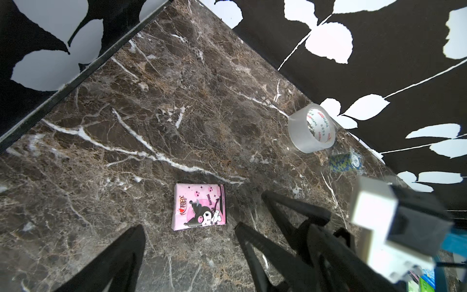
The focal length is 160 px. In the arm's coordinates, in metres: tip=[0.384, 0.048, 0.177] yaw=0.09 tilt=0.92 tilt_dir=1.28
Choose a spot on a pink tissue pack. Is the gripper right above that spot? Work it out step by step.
Pink tissue pack: pixel (200, 200)
Going straight down, the gripper lands at: (183, 220)
Gap right in the picture ≈ 0.021 m
Gap up in the picture ≈ 0.023 m
Picture right, in the arm's axes = (cos(yaw), sin(yaw)) = (cos(0.09), sin(0.09)) = (0.996, 0.090)
Picture up, in the arm's axes = (-sin(yaw), cos(yaw)) = (-0.090, 0.996)
Move = gap right × picture right + gap up × picture up = 0.021 × (0.996, 0.090) + 0.023 × (-0.090, 0.996) = (0.019, 0.025) m
Goal = tip + move = (0.384, 0.048) + (0.019, 0.025) = (0.403, 0.073) m
Distance to move = √(0.019² + 0.025²) = 0.031 m
Lined up (within 0.02 m)? 0.031 ≥ 0.02, so no
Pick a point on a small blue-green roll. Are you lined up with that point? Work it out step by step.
Small blue-green roll: pixel (343, 162)
Going straight down, the gripper lands at: (183, 220)
Gap right in the picture ≈ 0.349 m
Gap up in the picture ≈ 0.103 m
Picture right, in the arm's axes = (cos(yaw), sin(yaw)) = (cos(0.09), sin(0.09)) = (0.996, 0.090)
Picture up, in the arm's axes = (-sin(yaw), cos(yaw)) = (-0.090, 0.996)
Move = gap right × picture right + gap up × picture up = 0.349 × (0.996, 0.090) + 0.103 × (-0.090, 0.996) = (0.338, 0.134) m
Goal = tip + move = (0.384, 0.048) + (0.338, 0.134) = (0.722, 0.182) m
Distance to move = √(0.338² + 0.134²) = 0.364 m
Lined up (within 0.02 m)? 0.364 ≥ 0.02, so no
